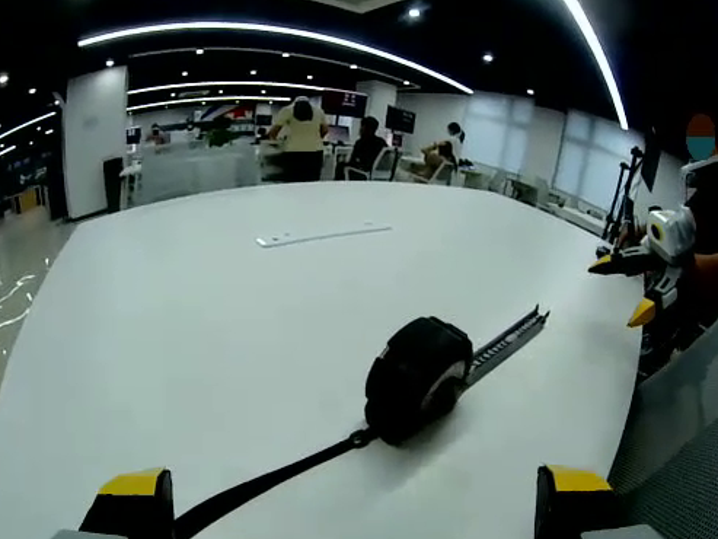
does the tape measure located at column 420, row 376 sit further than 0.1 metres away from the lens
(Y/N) Y
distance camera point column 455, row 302 about 0.406 metres
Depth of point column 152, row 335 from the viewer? about 0.283 metres
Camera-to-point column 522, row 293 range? about 0.459 metres
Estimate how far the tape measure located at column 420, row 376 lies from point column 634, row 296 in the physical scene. about 0.775 metres
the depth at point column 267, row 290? about 0.389 metres
